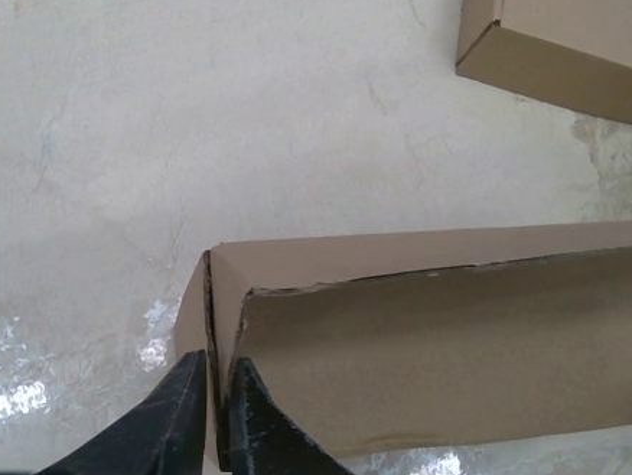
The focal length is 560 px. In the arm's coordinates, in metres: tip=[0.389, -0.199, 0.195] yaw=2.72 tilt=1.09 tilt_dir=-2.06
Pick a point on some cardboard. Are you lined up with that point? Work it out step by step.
Cardboard: at (580, 25)
Spot straight below the gripper: (187, 392)
Error right in the image ~ 0.250 m
Error up in the image ~ 0.237 m
Image right, in the arm's axes = (cos(yaw), sin(yaw)) = (cos(2.72), sin(2.72)) = (-0.912, 0.409)
Image up, in the arm's axes = (-sin(yaw), cos(yaw)) = (-0.409, -0.912)
Move = error right * image right + error up * image up = 0.250 * (-0.912, 0.409) + 0.237 * (-0.409, -0.912) = (-0.325, -0.114) m
Target = tip + move = (0.389, -0.199) + (-0.325, -0.114) = (0.064, -0.313) m
Length of the move = sqrt((-0.325)**2 + (-0.114)**2) = 0.344 m
Lined up (within 0.02 m)? 0.344 >= 0.02, so no
